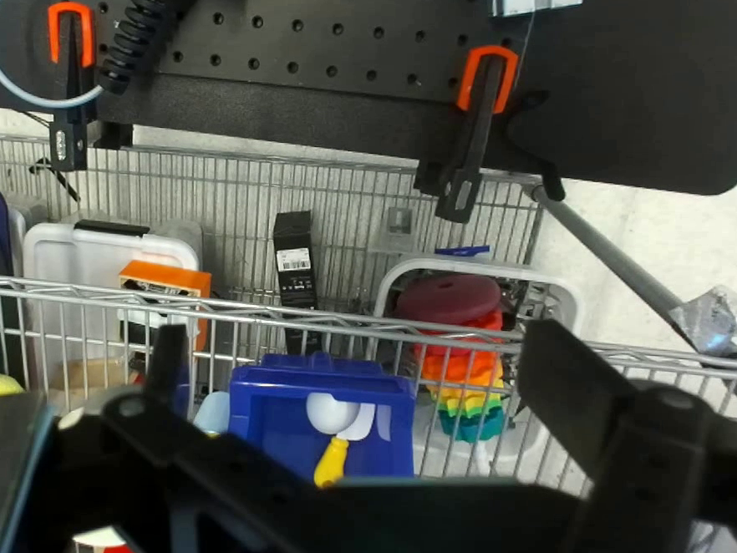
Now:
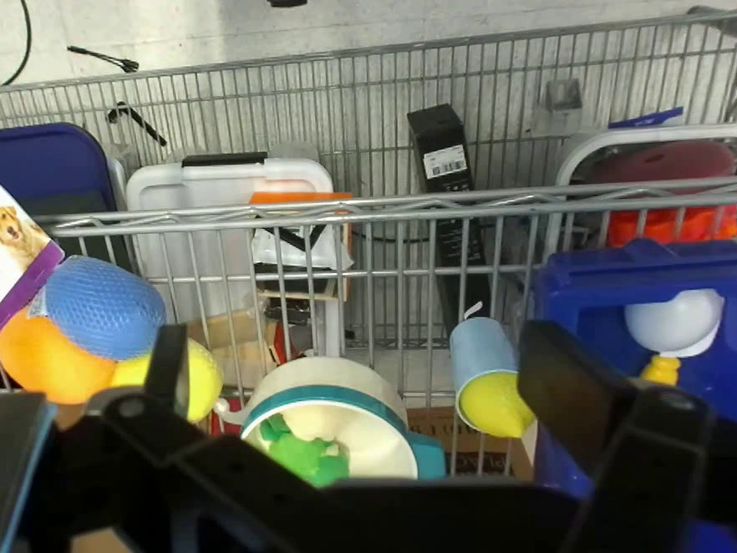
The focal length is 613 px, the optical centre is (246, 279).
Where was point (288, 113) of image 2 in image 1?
[189, 194]
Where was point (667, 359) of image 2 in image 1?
[340, 440]
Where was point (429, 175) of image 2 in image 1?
[281, 268]
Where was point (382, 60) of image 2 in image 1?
[264, 166]
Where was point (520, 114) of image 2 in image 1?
[368, 228]
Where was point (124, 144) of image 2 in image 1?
[38, 197]
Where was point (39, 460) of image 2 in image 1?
on the gripper
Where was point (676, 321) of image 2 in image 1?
[325, 412]
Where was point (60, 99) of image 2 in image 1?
out of view
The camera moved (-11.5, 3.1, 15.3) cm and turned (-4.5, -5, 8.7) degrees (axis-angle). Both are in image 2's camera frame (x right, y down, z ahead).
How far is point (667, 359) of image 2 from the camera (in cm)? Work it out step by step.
Same point in image 1: (340, 440)
Lens distortion: small
Corrected for the turn = (340, 440) rotated by (4.5, 5, -8.7) degrees = (413, 372)
Disparity in x = 413 − 667 = -254 px
Pixels from centre = 413 − 246 = 167 px
Depth = (focal length × move right − pixels from centre × move ahead) / disparity = (613 × (-11.5) − 167 × 15.3) / (-254) = (-7049.5 − 2555.1) / (-254) = -9604.6 / (-254) = 37.8 cm
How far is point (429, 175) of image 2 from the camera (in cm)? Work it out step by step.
Same point in image 1: (281, 268)
Lens distortion: small
Corrected for the turn = (281, 268) rotated by (4.5, 5, -8.7) degrees = (329, 210)
Disparity in x = 329 − 429 = -100 px
Pixels from centre = 329 − 246 = 83 px
Depth = (focal length × move right − pixels from centre × move ahead) / disparity = (613 × (-11.5) − 83 × 15.3) / (-100) = (-7049.5 − 1269.9) / (-100) = -8319.4 / (-100) = 83.2 cm
